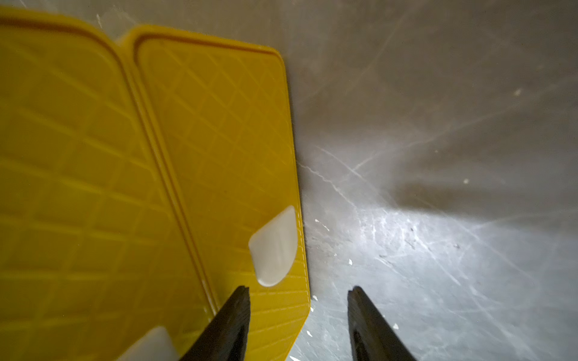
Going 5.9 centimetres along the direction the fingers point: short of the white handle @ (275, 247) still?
no
